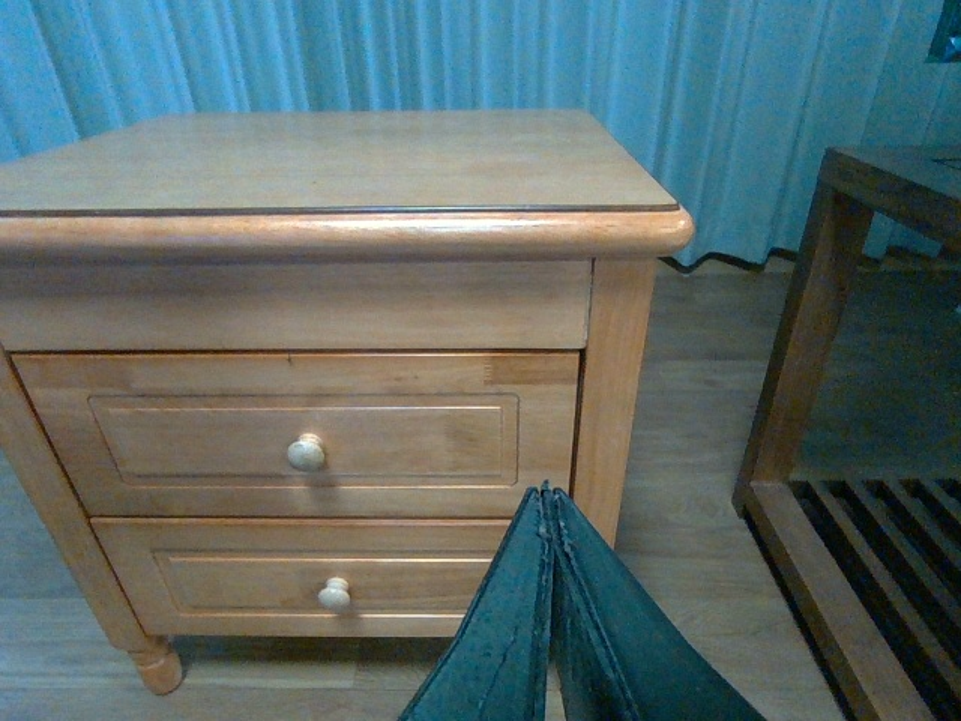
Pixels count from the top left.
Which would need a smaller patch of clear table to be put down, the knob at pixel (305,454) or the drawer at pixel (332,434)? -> The knob
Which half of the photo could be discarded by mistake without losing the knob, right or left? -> Right
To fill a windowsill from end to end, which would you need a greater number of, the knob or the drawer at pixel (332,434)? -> The knob
